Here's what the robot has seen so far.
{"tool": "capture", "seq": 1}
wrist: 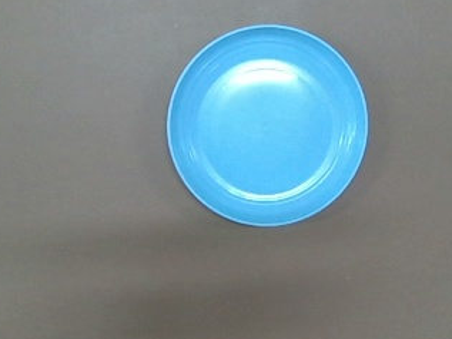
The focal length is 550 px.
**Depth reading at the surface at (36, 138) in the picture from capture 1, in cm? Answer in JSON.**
{"value_cm": 55.9}

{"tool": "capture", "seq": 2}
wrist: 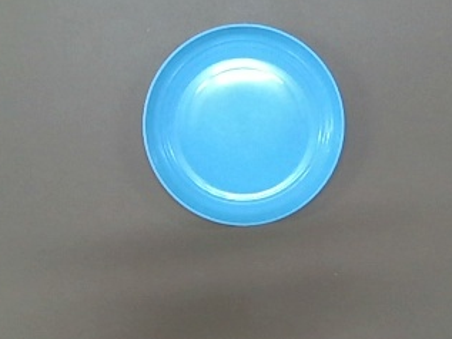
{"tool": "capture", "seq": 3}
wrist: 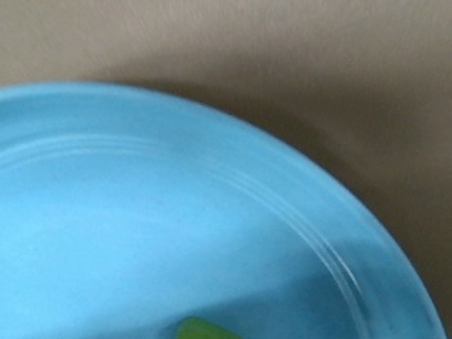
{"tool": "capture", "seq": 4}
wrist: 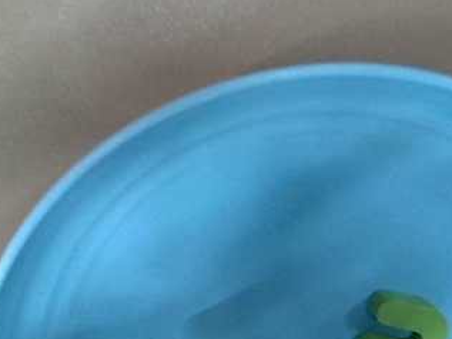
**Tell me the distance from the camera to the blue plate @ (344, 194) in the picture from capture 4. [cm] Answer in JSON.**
{"value_cm": 15.8}

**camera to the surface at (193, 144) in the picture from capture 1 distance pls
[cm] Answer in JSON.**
{"value_cm": 55.5}

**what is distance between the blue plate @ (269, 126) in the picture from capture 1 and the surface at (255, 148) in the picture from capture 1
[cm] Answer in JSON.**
{"value_cm": 2.6}

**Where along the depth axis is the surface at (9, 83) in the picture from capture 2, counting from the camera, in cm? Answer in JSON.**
{"value_cm": 56.3}

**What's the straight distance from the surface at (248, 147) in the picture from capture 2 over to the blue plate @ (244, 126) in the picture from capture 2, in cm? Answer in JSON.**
{"value_cm": 2.2}

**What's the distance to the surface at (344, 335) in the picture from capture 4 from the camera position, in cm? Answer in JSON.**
{"value_cm": 16.8}

